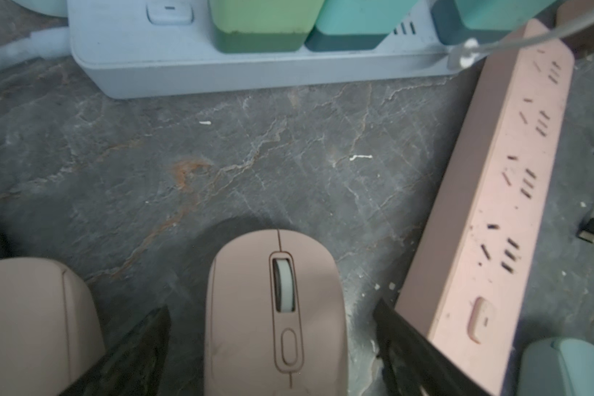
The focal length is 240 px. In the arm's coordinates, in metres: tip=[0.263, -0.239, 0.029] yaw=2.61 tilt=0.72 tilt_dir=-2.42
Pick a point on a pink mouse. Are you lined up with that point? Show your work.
Pink mouse: at (275, 311)
Where the gripper would land if lowered straight down: (270, 318)
Offset right in the picture ≈ 0.000 m
Offset up in the picture ≈ 0.004 m
Picture right, in the arm's axes = (cos(yaw), sin(yaw)) = (cos(2.61), sin(2.61)) = (-0.862, 0.507)
Picture up, in the arm's axes = (-sin(yaw), cos(yaw)) = (-0.507, -0.862)
Move = offset right × picture right + offset up × picture up = 0.000 × (-0.862, 0.507) + 0.004 × (-0.507, -0.862) = (-0.002, -0.003) m
Target = tip + move = (0.263, -0.239) + (-0.002, -0.003) = (0.261, -0.242) m
Distance to move = √((-0.002)² + (-0.003)²) = 0.004 m
Lined up (within 0.02 m)? 0.004 < 0.02, so yes
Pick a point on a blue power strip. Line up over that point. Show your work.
Blue power strip: at (264, 70)
Where the gripper would land if lowered straight down: (270, 318)
Offset right in the picture ≈ -0.003 m
Offset up in the picture ≈ 0.103 m
Picture right, in the arm's axes = (cos(yaw), sin(yaw)) = (cos(2.61), sin(2.61)) = (-0.862, 0.507)
Picture up, in the arm's axes = (-sin(yaw), cos(yaw)) = (-0.507, -0.862)
Move = offset right × picture right + offset up × picture up = -0.003 × (-0.862, 0.507) + 0.103 × (-0.507, -0.862) = (-0.050, -0.090) m
Target = tip + move = (0.263, -0.239) + (-0.050, -0.090) = (0.213, -0.329) m
Distance to move = √((-0.050)² + (-0.090)²) = 0.103 m
Lined up already (within 0.02 m)? 0.103 ≥ 0.02, so no
